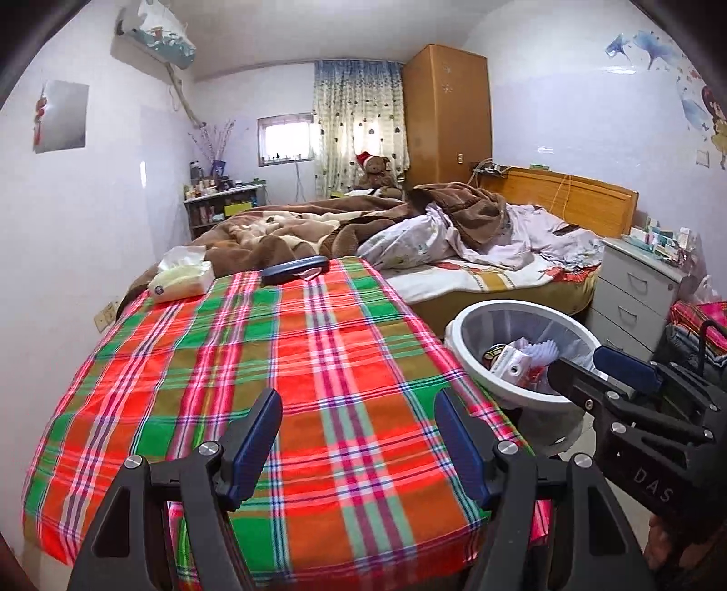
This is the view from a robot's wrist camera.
**Work out how far the dark blue flat case at (295, 269) is from the camera's viewpoint.**
About 547 millimeters

**From this vantage point, how far off is the worktop at (281, 364)?**
About 321 millimeters

**Distance, the worktop at (281, 364) to the spot at (463, 90)?**
About 2528 millimeters

**Please tell me the depth of the spot at (477, 123) as seen from the camera.**
About 1785 millimeters

**What's the depth of the spot at (408, 103) in this frame?**
About 2112 millimeters

**What's the camera's distance to the spot at (236, 187)?**
About 2190 millimeters

**closer one? the spot at (401, 285) / the spot at (322, 292)**
The spot at (322, 292)

**Looking at this photo, what's the depth of the spot at (223, 493)?**
About 61 millimeters

